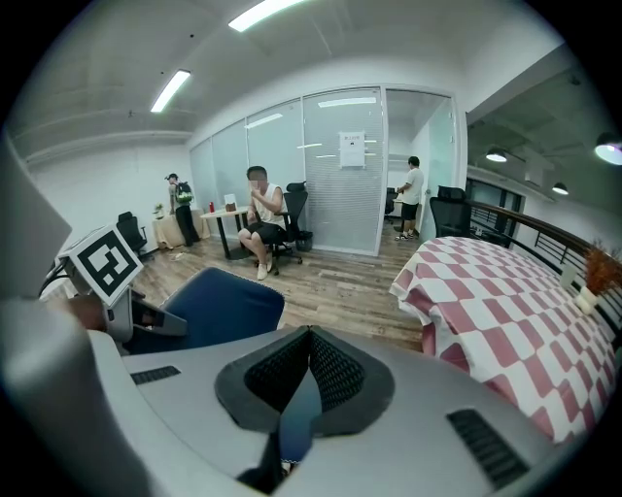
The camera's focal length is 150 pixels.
Operator: Taking 400 cm as the threshold, is the sheet at [350, 148] beyond it from the camera? Reply YES or NO.
Robot: NO
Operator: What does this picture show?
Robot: A wrist or hand-held gripper camera looks out over an office where one person sits on a chair by a small table, two others stand further back, and a table with a checkered cloth is on the right.
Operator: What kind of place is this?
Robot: An indoor office space
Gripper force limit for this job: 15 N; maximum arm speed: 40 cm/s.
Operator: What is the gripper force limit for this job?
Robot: The gripper force limit is 15 N.
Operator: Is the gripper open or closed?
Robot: The gripper looks closed, with its fingers meeting.
Operator: Give an estimate of the distance between the spot at pixel [389, 199] and the sheet at [350, 148]. [cm]
Robot: 281 cm
